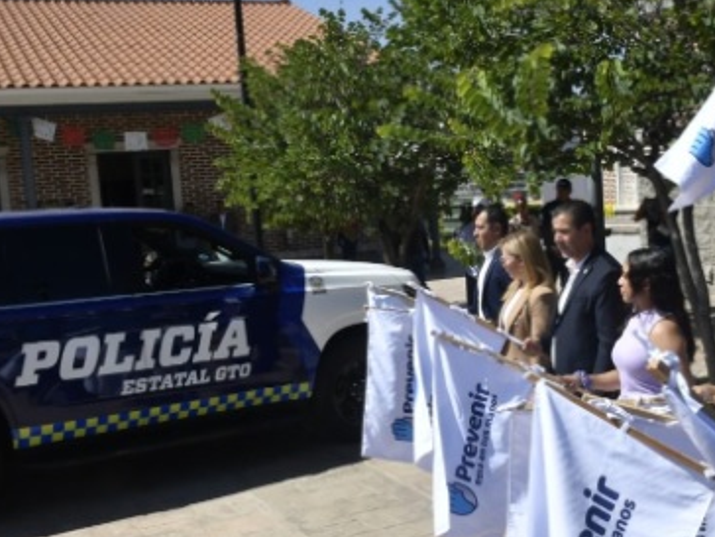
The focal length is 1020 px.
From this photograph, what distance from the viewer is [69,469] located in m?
7.98

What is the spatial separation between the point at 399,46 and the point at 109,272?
155 inches

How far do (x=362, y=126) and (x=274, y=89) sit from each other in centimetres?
171

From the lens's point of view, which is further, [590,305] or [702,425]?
[590,305]

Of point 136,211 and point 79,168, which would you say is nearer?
point 136,211

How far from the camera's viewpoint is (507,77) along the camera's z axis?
267 inches

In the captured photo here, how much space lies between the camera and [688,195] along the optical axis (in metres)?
4.42

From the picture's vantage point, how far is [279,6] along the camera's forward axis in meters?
28.0

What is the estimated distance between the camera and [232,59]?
22461 mm

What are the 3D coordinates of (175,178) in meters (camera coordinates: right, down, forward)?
(-3.77, -1.88, 21.56)

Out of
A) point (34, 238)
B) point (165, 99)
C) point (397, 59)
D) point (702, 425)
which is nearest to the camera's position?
point (702, 425)

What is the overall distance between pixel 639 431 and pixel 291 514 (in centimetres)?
367

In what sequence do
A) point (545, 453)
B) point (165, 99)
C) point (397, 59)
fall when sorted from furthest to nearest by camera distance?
point (165, 99)
point (397, 59)
point (545, 453)

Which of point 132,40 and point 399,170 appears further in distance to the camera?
point 132,40

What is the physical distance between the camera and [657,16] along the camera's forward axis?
22.6ft

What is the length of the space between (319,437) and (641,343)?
13.6 feet

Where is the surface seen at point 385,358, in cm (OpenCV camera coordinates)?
(17, 53, 598)

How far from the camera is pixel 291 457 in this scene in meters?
7.73

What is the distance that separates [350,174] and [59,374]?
4.25 m

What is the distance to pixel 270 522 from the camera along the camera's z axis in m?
6.28

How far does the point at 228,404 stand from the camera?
24.0 feet

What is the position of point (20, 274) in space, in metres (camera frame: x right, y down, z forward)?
(-2.19, 0.04, 6.77)

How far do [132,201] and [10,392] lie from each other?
15310mm
